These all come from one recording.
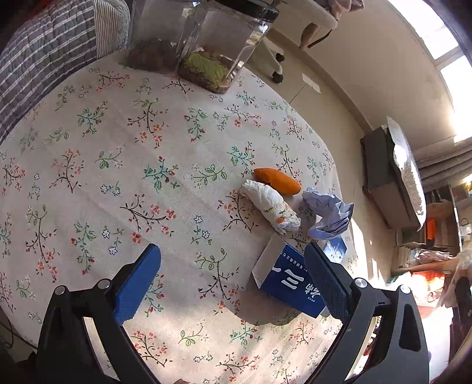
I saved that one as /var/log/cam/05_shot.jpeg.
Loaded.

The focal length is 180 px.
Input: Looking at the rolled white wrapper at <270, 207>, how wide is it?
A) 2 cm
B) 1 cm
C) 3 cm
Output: C)
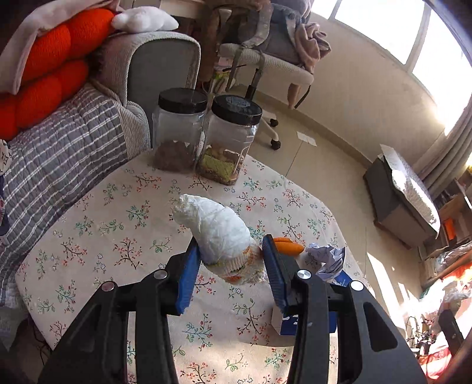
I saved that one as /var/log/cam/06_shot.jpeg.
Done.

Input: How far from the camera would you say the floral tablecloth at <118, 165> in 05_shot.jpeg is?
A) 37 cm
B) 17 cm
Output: B)
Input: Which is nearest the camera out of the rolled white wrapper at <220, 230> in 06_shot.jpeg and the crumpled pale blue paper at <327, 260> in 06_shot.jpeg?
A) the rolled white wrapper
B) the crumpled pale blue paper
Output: A)
